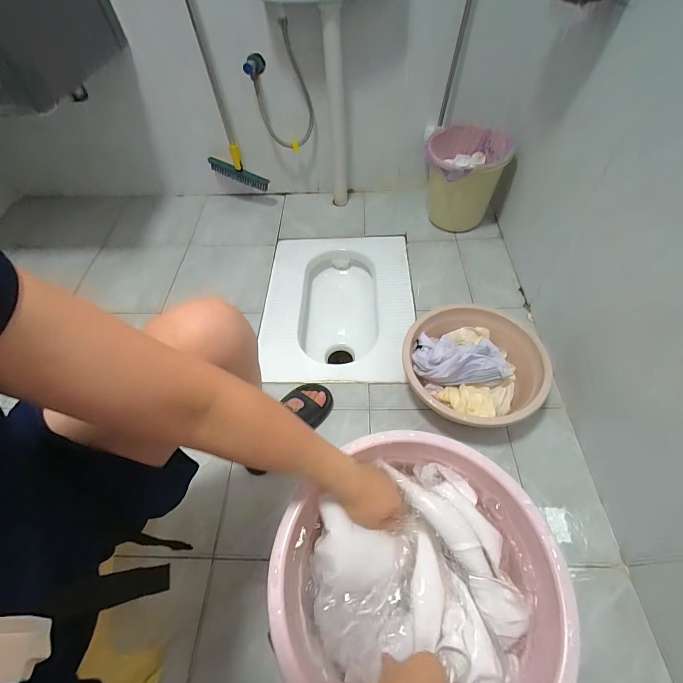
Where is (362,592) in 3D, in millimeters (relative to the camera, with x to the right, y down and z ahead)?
(24, 288, 396)

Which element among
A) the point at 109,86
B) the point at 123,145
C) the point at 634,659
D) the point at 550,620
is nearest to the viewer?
the point at 550,620

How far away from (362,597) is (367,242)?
1.034m

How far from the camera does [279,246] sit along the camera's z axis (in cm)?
123.4

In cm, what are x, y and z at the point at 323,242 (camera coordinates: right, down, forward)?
(-6.4, -35.2, 122.6)

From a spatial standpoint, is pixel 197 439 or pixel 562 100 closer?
pixel 197 439

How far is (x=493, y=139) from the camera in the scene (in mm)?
1109

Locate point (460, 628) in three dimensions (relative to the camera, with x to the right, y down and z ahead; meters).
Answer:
(0.127, 0.306, 0.368)

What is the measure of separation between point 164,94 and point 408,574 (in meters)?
1.378

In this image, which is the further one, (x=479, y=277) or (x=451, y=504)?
(x=479, y=277)

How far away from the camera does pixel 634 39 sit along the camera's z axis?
654 mm

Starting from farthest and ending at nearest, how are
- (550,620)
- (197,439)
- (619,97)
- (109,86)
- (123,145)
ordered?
(123,145), (109,86), (619,97), (550,620), (197,439)

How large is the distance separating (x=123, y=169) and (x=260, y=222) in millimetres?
533

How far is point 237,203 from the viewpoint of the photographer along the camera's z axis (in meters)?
1.351

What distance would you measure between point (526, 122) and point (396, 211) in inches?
18.64

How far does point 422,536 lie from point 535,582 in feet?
0.437

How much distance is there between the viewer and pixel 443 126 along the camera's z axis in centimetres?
110.6

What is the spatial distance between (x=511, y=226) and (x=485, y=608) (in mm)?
1094

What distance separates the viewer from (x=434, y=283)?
3.712 feet

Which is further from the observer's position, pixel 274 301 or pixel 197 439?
pixel 274 301

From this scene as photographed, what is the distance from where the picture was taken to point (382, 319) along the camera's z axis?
1272 mm

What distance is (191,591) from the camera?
24.44 inches

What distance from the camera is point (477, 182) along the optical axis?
1.063 meters
